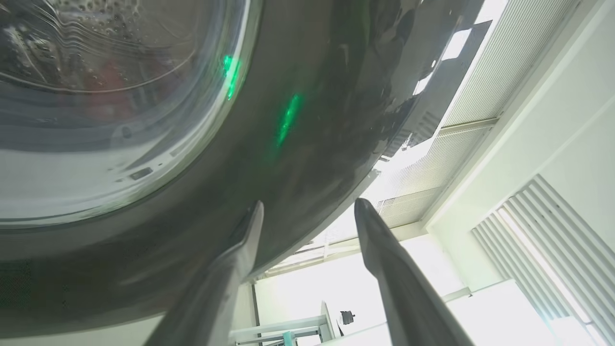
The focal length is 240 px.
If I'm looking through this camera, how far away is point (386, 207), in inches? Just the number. 110.8
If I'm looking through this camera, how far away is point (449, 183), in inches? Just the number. 104.4
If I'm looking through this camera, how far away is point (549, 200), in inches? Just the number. 67.6
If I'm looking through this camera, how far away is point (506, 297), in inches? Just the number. 53.4
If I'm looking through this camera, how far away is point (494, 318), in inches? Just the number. 50.9
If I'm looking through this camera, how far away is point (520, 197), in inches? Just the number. 76.3
